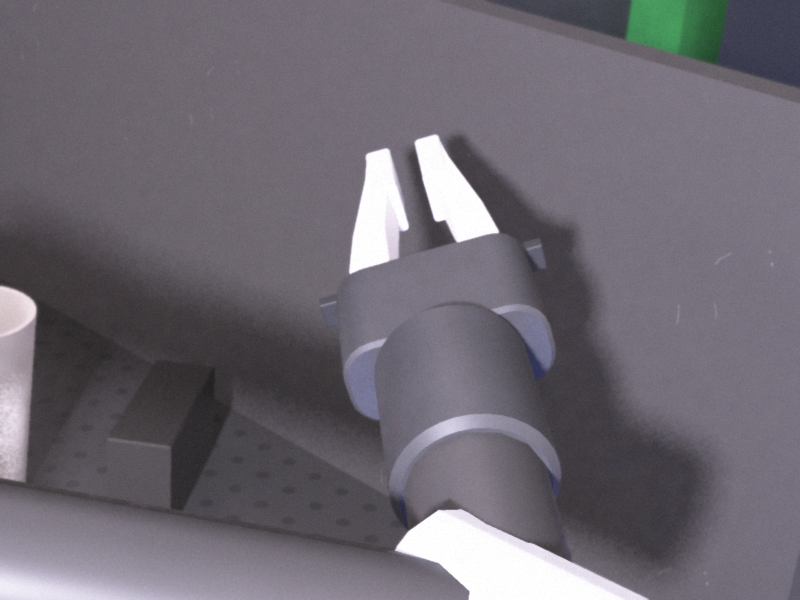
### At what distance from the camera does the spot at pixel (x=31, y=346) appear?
75.5 centimeters

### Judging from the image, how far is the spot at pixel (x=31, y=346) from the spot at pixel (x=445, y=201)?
28.7 centimeters

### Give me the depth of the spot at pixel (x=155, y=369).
82.5 centimeters

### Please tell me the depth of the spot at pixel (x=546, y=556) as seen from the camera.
37.6 centimeters

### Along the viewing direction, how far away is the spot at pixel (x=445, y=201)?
57.3 centimeters

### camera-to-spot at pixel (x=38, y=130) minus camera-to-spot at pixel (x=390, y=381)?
49.5 centimeters

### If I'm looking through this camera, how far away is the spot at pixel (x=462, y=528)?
38.0 centimeters

